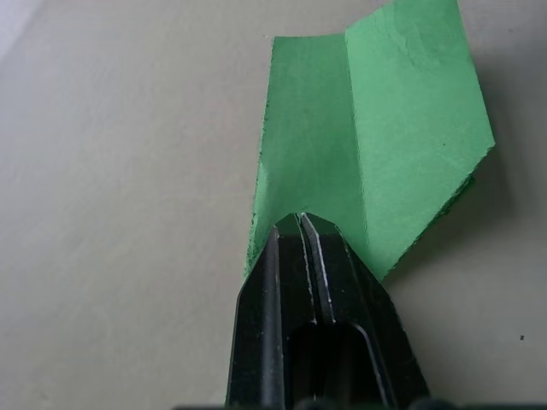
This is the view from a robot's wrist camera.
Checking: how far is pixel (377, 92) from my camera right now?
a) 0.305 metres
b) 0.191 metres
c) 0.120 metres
c
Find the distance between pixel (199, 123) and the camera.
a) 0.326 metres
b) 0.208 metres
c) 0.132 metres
c
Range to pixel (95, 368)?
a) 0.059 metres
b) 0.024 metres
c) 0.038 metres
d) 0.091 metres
d
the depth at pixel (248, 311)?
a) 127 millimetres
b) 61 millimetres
b
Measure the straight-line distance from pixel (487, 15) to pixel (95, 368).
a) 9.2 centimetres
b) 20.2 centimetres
b
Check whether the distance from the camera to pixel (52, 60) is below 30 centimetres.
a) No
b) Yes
b
